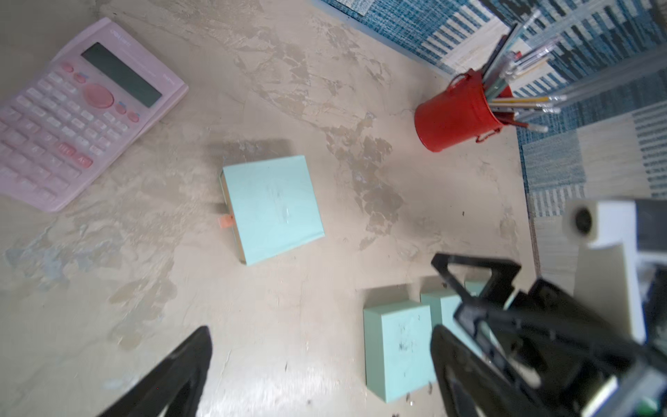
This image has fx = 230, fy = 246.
From the end effector fingertips to the pink calculator at (79, 115) it is 9.5 inches.
